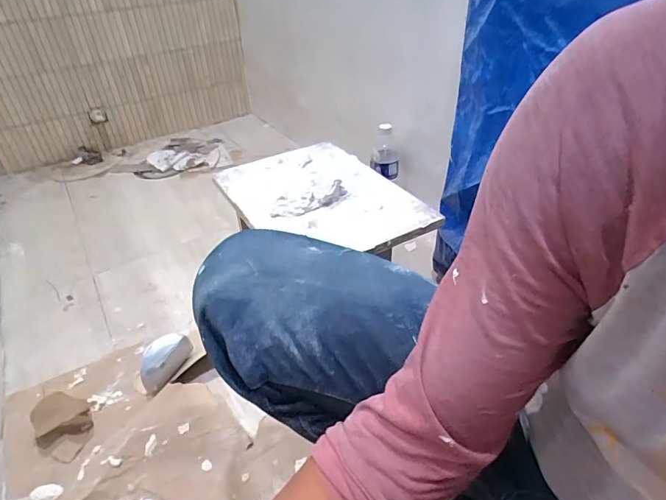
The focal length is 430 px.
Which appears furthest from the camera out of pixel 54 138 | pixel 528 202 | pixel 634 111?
pixel 54 138

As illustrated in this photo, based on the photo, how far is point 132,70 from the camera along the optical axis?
1.730 m

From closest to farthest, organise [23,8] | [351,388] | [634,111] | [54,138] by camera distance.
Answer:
1. [634,111]
2. [351,388]
3. [23,8]
4. [54,138]

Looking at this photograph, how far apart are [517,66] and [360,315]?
424mm

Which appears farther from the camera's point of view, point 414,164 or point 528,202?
point 414,164

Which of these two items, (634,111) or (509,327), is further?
(509,327)

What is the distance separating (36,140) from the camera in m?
1.600

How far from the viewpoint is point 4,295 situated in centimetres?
104.9

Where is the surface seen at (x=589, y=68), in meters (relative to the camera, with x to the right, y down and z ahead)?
(0.123, -0.087, 0.207)

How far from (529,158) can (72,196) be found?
59.56 inches

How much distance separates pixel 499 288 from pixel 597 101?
10.8 centimetres

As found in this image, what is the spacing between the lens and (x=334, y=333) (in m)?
0.380

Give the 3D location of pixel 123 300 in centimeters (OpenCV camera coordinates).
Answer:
(-49.1, 11.7, 100.6)

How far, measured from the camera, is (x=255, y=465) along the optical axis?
66.9 centimetres

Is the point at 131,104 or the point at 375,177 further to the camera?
the point at 131,104

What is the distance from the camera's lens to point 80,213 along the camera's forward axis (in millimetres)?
1296

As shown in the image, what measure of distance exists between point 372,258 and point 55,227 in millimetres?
1141

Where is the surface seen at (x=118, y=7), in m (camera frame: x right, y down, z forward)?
(-0.795, -0.896, 1.601)

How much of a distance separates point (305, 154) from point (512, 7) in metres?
0.499

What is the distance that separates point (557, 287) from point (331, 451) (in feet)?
0.696

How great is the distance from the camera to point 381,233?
0.709 meters

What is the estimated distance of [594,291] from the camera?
0.226 meters

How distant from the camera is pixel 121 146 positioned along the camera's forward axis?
5.951 ft
